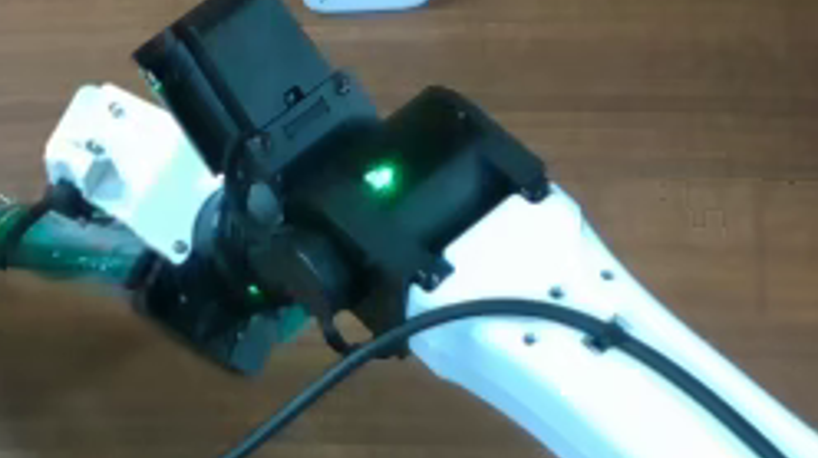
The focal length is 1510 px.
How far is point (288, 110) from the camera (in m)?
0.56
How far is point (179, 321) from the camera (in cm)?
66.6
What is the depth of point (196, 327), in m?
0.67
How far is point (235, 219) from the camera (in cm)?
62.4
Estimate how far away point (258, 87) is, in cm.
55.1
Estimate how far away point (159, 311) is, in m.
0.66
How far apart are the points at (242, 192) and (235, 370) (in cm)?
8.8
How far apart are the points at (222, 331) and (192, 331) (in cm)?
1.4
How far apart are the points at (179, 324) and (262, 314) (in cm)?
4.1
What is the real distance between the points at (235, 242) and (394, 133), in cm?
12.4
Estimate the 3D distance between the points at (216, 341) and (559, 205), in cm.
21.4
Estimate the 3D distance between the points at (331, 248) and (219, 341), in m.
0.17
